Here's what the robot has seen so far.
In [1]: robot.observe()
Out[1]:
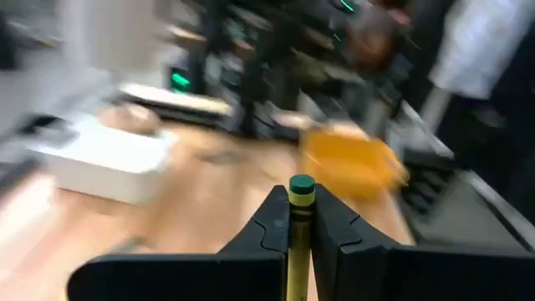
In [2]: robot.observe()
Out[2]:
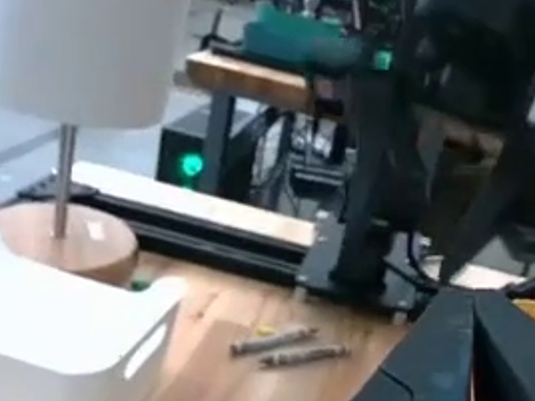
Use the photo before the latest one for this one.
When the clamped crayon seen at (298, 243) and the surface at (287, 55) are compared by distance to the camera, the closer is the clamped crayon seen at (298, 243).
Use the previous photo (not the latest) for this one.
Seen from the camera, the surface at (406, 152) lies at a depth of 762 mm.
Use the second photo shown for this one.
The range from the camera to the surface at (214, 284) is 702 mm.
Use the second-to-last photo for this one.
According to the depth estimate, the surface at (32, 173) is 493 mm from the camera.
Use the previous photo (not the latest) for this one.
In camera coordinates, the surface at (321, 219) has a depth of 76 mm.
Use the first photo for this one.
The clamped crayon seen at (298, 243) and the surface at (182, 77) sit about 2233 mm from each other.
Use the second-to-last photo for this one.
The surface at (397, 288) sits 37 mm from the camera.
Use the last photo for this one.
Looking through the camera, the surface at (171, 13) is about 571 mm away.
